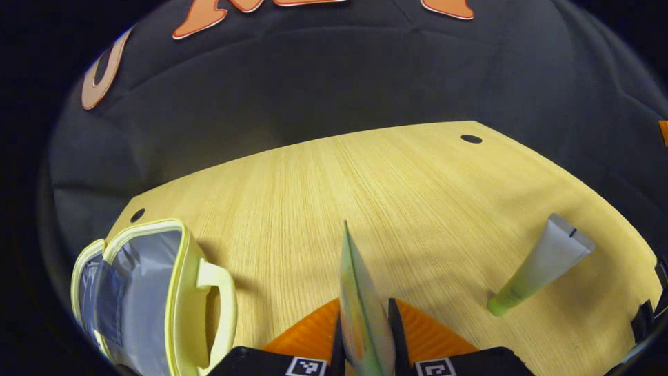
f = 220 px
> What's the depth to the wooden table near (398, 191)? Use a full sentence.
The wooden table near (398, 191) has a depth from the camera of 31.6 cm.
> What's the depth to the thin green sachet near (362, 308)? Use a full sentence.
The thin green sachet near (362, 308) has a depth from the camera of 9.1 cm.
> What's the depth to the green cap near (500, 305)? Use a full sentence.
The green cap near (500, 305) has a depth from the camera of 12.6 cm.
